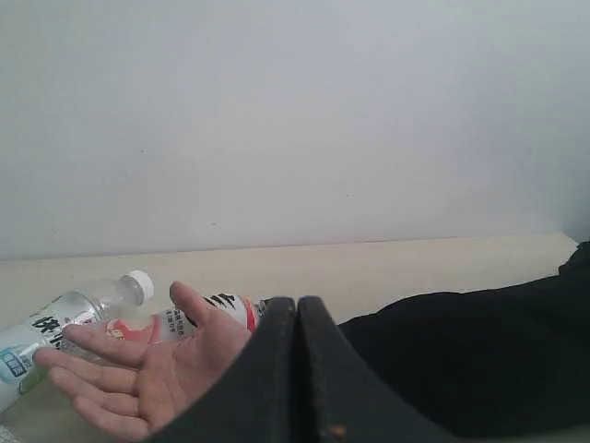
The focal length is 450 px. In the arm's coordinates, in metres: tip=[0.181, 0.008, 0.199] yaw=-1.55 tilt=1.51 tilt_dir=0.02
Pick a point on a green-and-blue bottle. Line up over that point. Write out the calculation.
Green-and-blue bottle: pixel (46, 337)
Spot straight below the gripper: below the image
Gap right in the image ≈ -0.237 m
Gap up in the image ≈ 0.246 m
Image right, in the arm's axes = (cos(yaw), sin(yaw)) = (cos(-1.55), sin(-1.55)) = (0.021, -1.000)
Image up, in the arm's axes = (-sin(yaw), cos(yaw)) = (1.000, 0.021)
Move = gap right × image right + gap up × image up = -0.237 × (0.021, -1.000) + 0.246 × (1.000, 0.021) = (0.241, 0.242) m
New position = tip + move = (0.181, 0.008) + (0.241, 0.242) = (0.422, 0.250) m
Length of the move = √(0.241² + 0.242²) = 0.342 m
Lined up before moving (within 0.02 m)? 0.342 ≥ 0.02, so no
